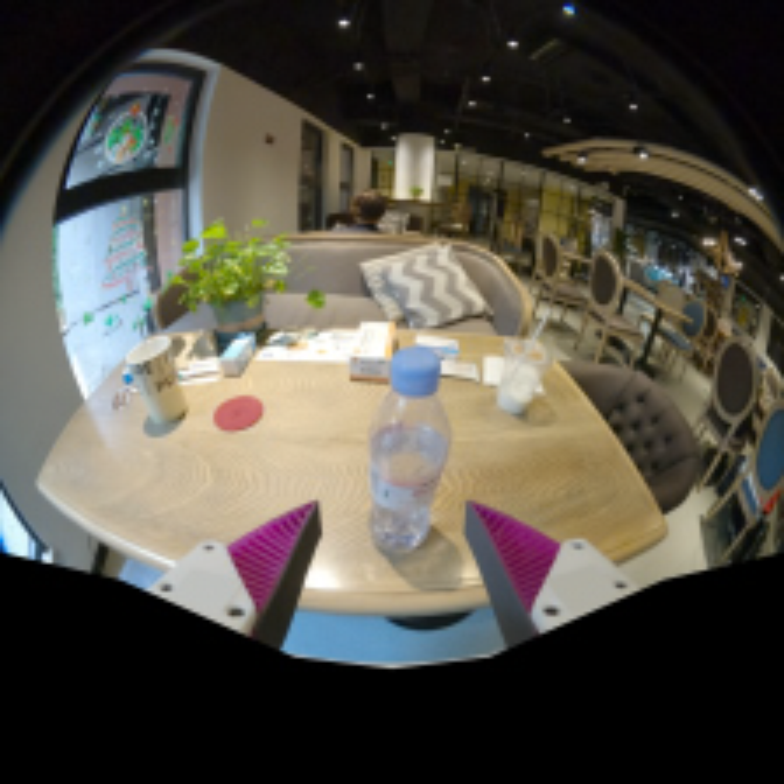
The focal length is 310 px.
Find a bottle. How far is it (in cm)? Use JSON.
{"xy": [411, 456], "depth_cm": 21.0}
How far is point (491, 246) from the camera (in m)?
5.467
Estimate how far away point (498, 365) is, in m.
0.634
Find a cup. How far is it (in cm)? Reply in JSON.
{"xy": [519, 383], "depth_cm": 47.7}
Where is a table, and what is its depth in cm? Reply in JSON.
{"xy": [211, 474], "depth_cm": 35.1}
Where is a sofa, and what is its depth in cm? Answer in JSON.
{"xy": [341, 278], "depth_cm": 155.2}
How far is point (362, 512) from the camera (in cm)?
33.5
